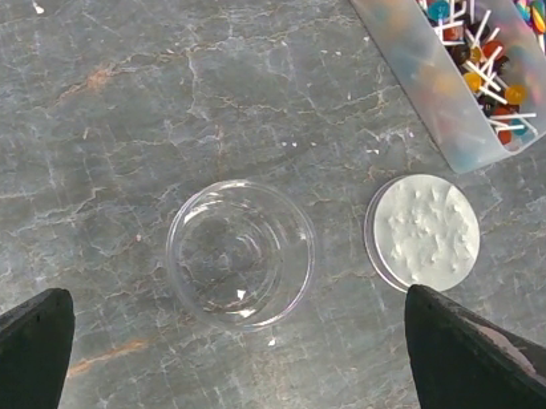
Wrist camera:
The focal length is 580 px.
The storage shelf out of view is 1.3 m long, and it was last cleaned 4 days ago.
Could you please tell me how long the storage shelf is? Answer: The storage shelf is 1.3 m long.
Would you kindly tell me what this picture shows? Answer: A round clear container and a round white lid-like object sit on a grey veined surface, with a translucent bin of colourful lollipops at the upper right and dark gripper fingers at the lower edges.
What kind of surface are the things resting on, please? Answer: A grey, marble-patterned surface
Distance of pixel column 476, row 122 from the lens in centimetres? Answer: 37.9 cm.
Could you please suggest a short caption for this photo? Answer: Clear container, white disc and lollipops
